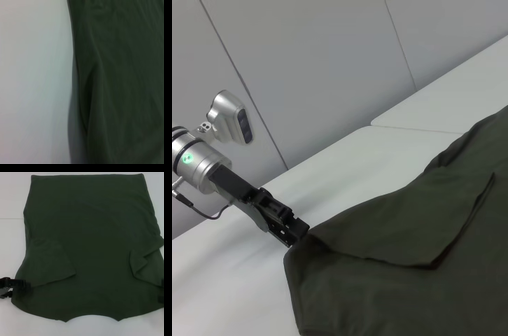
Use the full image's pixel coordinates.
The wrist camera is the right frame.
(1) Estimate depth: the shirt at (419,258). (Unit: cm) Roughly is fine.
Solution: About 46 cm.
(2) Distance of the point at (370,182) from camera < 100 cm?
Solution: yes
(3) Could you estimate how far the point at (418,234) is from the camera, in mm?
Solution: Roughly 503 mm from the viewpoint.
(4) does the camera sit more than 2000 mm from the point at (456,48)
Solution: no
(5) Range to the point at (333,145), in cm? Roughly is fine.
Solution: It's roughly 98 cm from the lens.
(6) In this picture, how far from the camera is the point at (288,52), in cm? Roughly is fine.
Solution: Estimated at 97 cm.
